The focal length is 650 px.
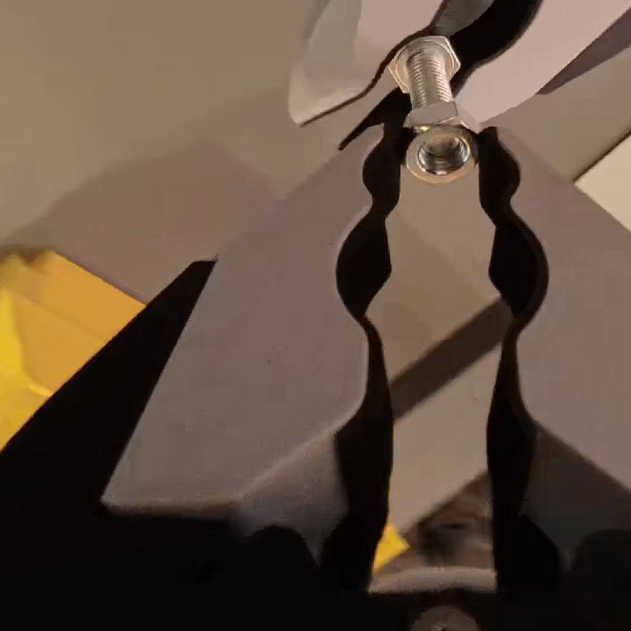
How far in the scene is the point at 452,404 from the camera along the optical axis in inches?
21.63

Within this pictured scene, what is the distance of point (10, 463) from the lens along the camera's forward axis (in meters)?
0.078

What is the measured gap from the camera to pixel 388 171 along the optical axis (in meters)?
0.117

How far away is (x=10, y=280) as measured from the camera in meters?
0.329

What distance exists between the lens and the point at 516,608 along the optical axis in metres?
0.055

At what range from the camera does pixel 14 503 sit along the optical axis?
0.074 metres

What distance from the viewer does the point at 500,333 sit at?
497mm
